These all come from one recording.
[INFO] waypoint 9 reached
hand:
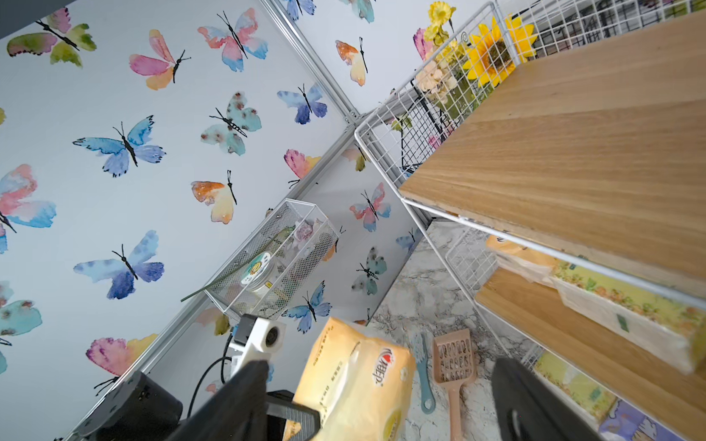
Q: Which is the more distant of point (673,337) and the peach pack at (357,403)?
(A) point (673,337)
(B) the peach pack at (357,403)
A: (B) the peach pack at (357,403)
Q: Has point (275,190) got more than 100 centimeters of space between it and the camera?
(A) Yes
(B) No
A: (B) No
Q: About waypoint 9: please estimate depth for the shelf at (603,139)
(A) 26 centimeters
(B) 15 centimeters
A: (B) 15 centimeters
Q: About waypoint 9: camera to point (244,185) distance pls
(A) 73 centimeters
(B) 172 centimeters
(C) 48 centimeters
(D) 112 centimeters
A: (A) 73 centimeters
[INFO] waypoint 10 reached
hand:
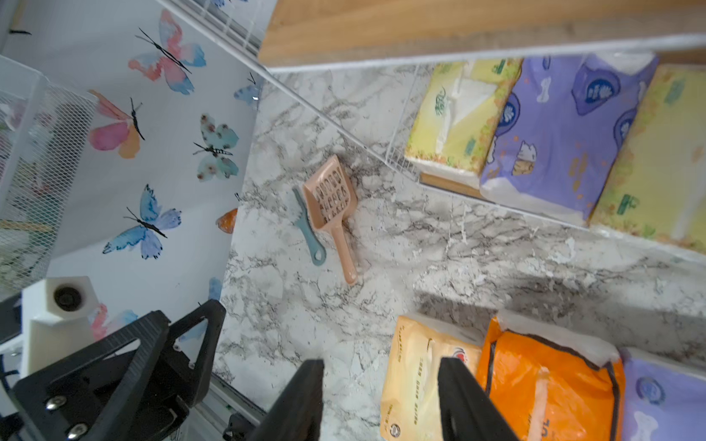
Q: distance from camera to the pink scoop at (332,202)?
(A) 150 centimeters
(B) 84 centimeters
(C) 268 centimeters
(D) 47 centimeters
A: (D) 47 centimeters
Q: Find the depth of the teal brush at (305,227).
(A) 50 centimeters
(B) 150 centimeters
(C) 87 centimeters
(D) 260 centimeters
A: (A) 50 centimeters
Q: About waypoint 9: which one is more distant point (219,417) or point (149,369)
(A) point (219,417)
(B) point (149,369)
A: (B) point (149,369)
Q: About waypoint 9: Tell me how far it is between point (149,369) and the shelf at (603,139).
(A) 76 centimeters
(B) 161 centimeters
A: (A) 76 centimeters
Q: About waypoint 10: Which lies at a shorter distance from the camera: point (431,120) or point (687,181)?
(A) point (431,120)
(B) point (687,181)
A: (B) point (687,181)
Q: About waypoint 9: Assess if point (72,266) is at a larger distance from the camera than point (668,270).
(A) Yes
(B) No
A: (A) Yes
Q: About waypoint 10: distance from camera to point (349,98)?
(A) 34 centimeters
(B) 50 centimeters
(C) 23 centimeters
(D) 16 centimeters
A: (B) 50 centimeters
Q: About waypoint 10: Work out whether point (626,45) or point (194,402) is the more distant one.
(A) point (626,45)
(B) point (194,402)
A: (B) point (194,402)
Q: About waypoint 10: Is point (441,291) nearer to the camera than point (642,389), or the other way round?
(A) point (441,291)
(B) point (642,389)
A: (B) point (642,389)
